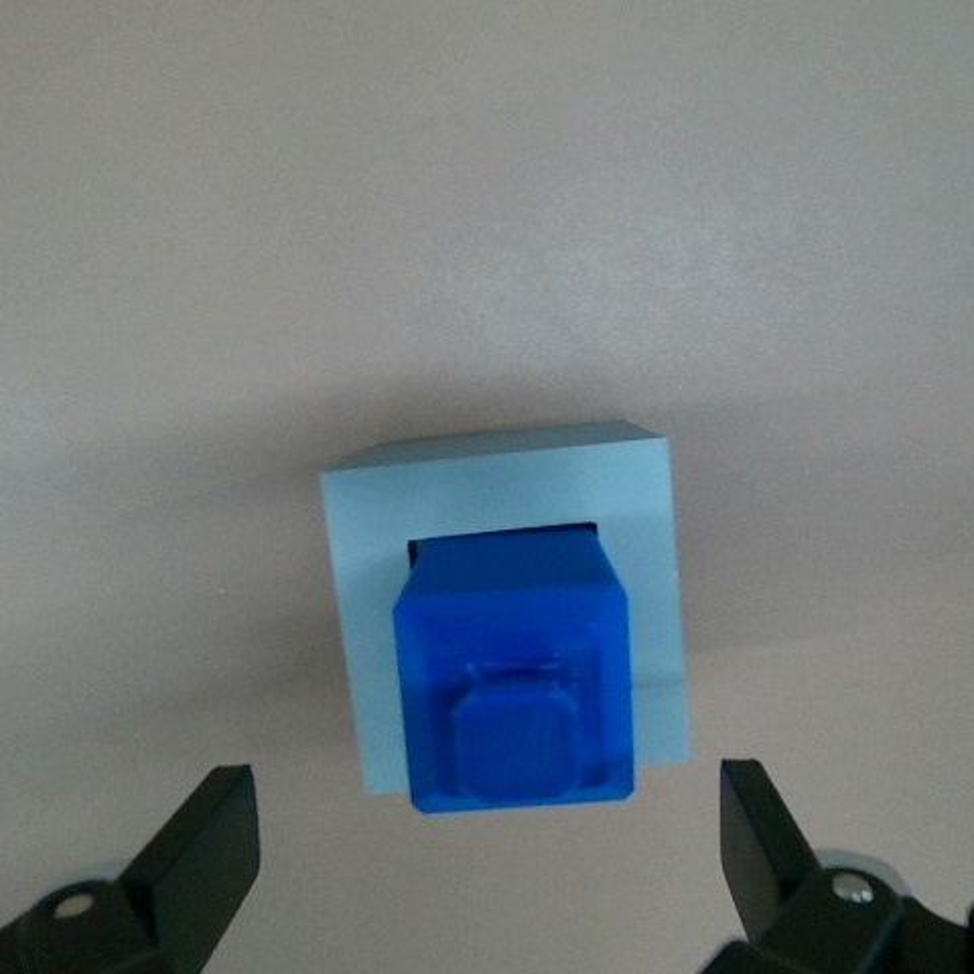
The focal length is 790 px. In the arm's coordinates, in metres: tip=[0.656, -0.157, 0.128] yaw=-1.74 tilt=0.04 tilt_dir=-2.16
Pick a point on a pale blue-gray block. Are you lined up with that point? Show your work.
Pale blue-gray block: pixel (601, 475)
Going straight down, the gripper lands at: (495, 756)
Offset right in the picture ≈ 0.027 m
Offset up in the picture ≈ 0.047 m
Picture right, in the arm's axes = (cos(yaw), sin(yaw)) = (cos(-1.74), sin(-1.74)) = (-0.168, -0.986)
Picture up, in the arm's axes = (-sin(yaw), cos(yaw)) = (0.986, -0.168)
Move = offset right × picture right + offset up × picture up = 0.027 × (-0.168, -0.986) + 0.047 × (0.986, -0.168) = (0.042, -0.035) m
New position = tip + move = (0.656, -0.157) + (0.042, -0.035) = (0.698, -0.192) m
Length of the move = √(0.042² + (-0.035)²) = 0.055 m
Lined up (within 0.02 m)? 0.055 ≥ 0.02, so no
